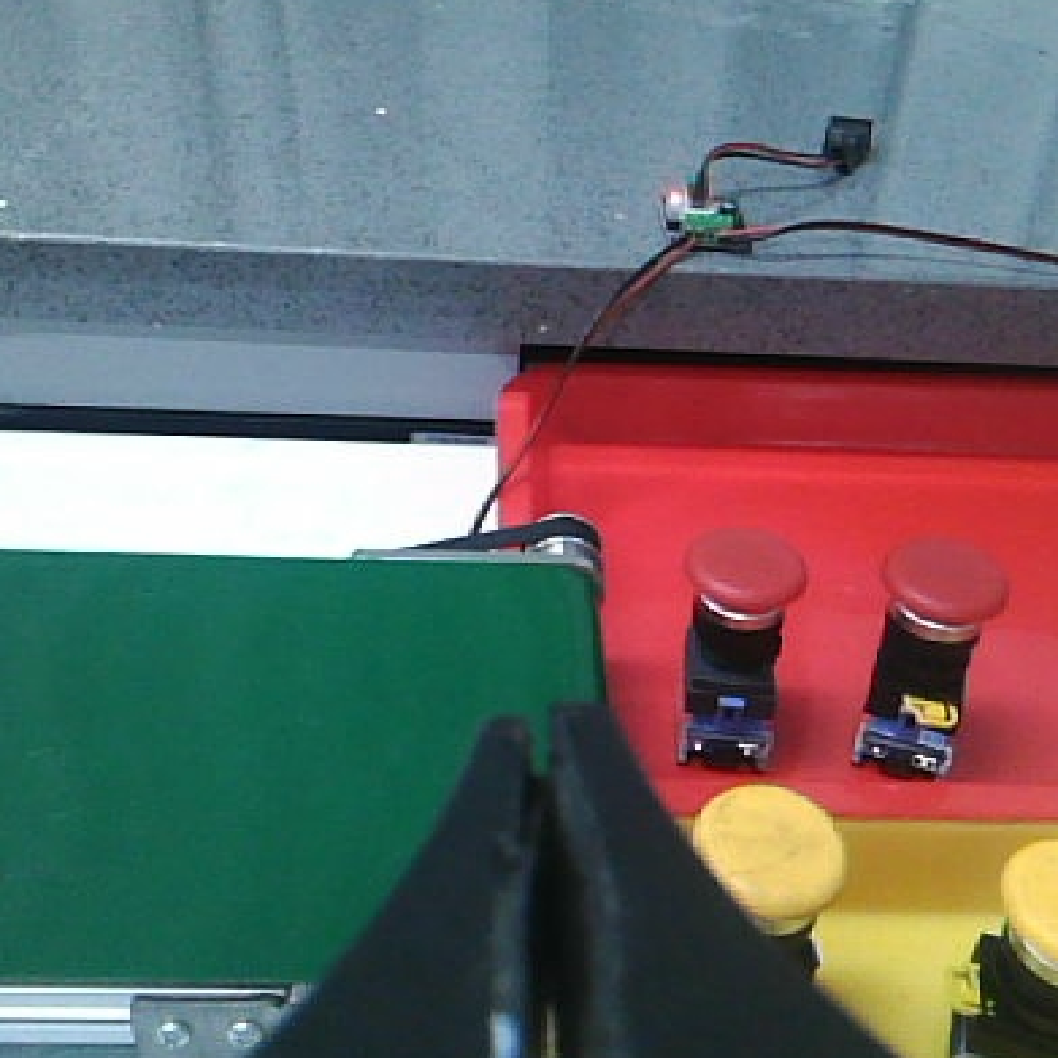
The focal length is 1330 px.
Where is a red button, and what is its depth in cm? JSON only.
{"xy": [748, 572], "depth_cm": 41.1}
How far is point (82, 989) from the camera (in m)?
0.295
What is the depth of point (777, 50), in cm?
80.8
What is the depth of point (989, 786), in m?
0.406
